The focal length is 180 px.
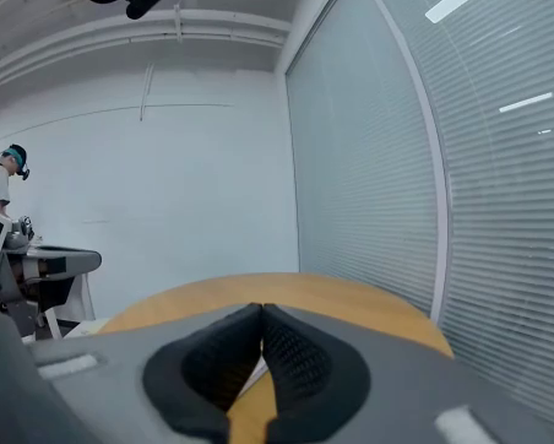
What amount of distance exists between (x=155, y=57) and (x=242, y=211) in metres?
2.06

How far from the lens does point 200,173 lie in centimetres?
154.0

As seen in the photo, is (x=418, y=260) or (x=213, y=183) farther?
(x=213, y=183)

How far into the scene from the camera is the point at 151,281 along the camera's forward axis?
140.8 cm

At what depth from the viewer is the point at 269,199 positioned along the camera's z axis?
171.6 centimetres

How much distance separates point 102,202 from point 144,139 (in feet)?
2.33

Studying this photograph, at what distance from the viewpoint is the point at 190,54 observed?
4.943ft

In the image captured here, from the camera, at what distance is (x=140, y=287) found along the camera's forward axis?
137.6 centimetres

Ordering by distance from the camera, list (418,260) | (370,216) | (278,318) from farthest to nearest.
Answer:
1. (370,216)
2. (418,260)
3. (278,318)

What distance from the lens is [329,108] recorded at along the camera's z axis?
1.01 m

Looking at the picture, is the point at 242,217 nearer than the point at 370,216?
No

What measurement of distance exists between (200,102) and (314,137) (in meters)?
1.24

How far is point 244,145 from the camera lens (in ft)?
5.46

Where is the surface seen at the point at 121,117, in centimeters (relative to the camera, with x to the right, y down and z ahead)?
(-150.6, -101.7, 129.8)

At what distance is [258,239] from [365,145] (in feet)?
3.89

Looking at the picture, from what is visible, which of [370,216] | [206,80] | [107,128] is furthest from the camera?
[206,80]

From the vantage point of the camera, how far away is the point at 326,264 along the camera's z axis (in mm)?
1153

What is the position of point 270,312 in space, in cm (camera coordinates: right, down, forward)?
(-0.3, 5.2, 10.1)

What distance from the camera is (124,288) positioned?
1.33m

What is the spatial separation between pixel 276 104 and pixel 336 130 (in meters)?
1.13

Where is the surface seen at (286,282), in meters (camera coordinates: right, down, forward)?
(0.045, 0.286, 0.853)

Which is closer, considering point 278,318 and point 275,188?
point 278,318

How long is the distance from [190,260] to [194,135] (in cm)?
115.4
